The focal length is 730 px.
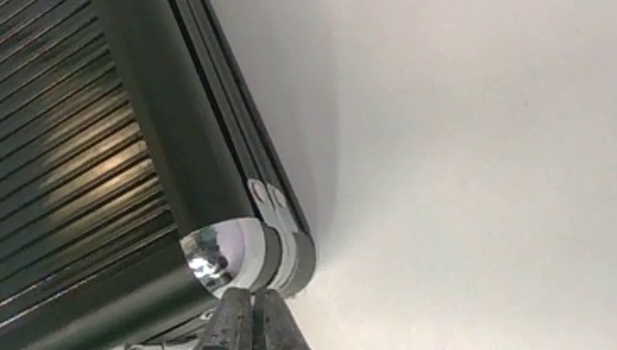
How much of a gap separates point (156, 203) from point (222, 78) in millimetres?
46

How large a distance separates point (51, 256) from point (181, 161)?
4.1 cm

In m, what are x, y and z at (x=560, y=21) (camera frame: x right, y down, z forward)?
(0.071, -0.043, 0.214)

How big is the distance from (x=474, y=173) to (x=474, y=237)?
1.9 cm

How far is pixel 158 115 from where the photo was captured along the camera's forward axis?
17.7 centimetres

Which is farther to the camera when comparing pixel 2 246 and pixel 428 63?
pixel 428 63

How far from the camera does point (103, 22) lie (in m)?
0.186

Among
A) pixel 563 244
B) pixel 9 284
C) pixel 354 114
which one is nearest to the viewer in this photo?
pixel 9 284

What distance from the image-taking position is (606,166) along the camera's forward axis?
205mm

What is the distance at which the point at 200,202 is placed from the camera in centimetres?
16.8

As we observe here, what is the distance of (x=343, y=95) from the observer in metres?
0.230

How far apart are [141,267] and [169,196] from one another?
0.018 meters

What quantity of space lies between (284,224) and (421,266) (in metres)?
0.049

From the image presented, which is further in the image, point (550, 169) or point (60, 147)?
point (550, 169)

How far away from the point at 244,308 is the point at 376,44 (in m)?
0.126

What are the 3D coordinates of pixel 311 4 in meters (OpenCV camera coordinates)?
(0.001, -0.054, 0.238)

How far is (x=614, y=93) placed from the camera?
0.680ft

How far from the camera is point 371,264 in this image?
0.721ft

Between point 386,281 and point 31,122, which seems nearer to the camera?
point 31,122

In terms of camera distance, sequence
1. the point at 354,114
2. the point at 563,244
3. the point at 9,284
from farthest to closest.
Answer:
the point at 354,114, the point at 563,244, the point at 9,284

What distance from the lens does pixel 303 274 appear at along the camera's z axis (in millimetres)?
213

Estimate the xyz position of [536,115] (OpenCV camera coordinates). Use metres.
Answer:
(0.064, -0.017, 0.213)

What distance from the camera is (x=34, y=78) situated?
191 millimetres
